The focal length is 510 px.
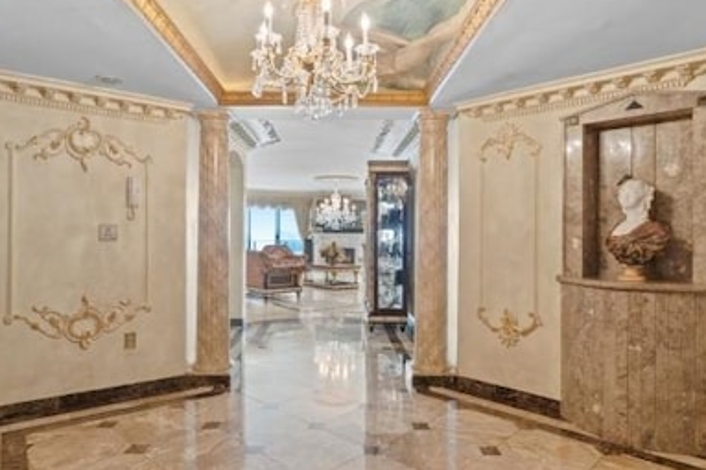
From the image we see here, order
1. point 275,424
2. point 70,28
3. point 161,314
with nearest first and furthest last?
point 70,28
point 275,424
point 161,314

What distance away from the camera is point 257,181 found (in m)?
13.8

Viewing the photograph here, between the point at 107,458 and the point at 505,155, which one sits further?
the point at 505,155

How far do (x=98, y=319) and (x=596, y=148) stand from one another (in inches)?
166

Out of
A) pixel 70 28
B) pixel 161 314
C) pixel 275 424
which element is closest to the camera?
pixel 70 28

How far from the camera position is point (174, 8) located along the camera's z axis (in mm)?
3165

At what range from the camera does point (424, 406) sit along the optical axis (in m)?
4.28

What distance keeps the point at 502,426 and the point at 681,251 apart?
1.78 meters

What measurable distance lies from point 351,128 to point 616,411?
14.9 ft

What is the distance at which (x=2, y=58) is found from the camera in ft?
11.0

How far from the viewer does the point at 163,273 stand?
4517 mm

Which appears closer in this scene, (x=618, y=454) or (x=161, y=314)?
(x=618, y=454)

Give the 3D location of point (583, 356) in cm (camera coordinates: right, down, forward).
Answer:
(165, 88, 375)

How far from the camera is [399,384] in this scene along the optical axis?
4.91 m

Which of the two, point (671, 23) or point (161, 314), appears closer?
point (671, 23)

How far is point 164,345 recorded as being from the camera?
4.53m

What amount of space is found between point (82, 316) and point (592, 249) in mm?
4092

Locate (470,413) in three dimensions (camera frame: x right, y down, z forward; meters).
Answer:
(0.94, 1.43, 4.13)

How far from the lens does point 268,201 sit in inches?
687

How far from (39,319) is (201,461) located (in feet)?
6.11

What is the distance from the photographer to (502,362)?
4.46 m

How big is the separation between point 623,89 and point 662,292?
4.93ft

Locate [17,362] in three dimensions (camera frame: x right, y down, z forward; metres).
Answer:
(-2.58, 0.98, 3.81)
